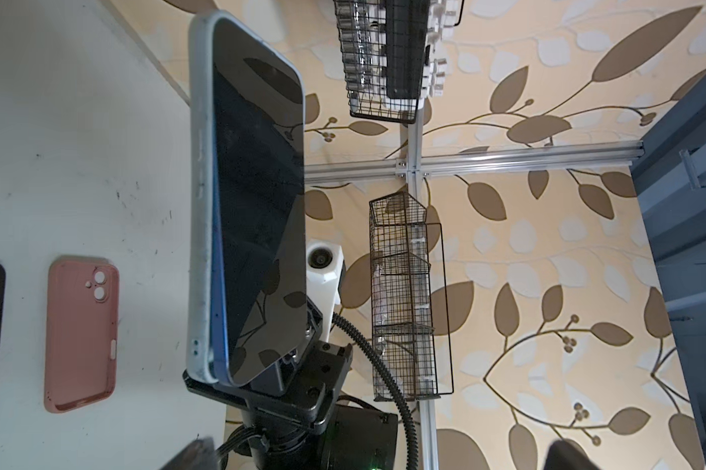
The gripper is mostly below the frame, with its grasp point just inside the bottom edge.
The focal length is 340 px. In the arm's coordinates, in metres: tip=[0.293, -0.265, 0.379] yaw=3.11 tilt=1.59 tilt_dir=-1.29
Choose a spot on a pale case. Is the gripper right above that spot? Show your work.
Pale case: at (198, 178)
Where the gripper would land: left of the image
Gap right in the image ≈ -0.083 m, after correcting for the viewing angle (in raw pixels, the point is right of the landing spot)
Gap up in the image ≈ 0.048 m
Image right, in the arm's axes = (cos(yaw), sin(yaw)) = (cos(3.11), sin(3.11)) = (-1.000, 0.032)
Image up, in the arm's axes = (-sin(yaw), cos(yaw)) = (-0.032, -1.000)
Move = gap right × image right + gap up × image up = -0.083 × (-1.000, 0.032) + 0.048 × (-0.032, -1.000) = (0.081, -0.051) m
Target = tip + move = (0.293, -0.265) + (0.081, -0.051) = (0.374, -0.316) m
Distance to move = √(0.081² + (-0.051)²) = 0.096 m
Lined up (within 0.02 m)? 0.096 ≥ 0.02, so no
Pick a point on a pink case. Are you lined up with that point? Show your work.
Pink case: at (82, 333)
Where the gripper would land: left of the image
Gap right in the image ≈ 0.034 m
Gap up in the image ≈ 0.280 m
Image right, in the arm's axes = (cos(yaw), sin(yaw)) = (cos(3.11), sin(3.11)) = (-1.000, 0.032)
Image up, in the arm's axes = (-sin(yaw), cos(yaw)) = (-0.032, -1.000)
Move = gap right × image right + gap up × image up = 0.034 × (-1.000, 0.032) + 0.280 × (-0.032, -1.000) = (-0.043, -0.279) m
Target = tip + move = (0.293, -0.265) + (-0.043, -0.279) = (0.250, -0.544) m
Distance to move = √((-0.043)² + (-0.279)²) = 0.282 m
Lined up (within 0.02 m)? 0.282 ≥ 0.02, so no
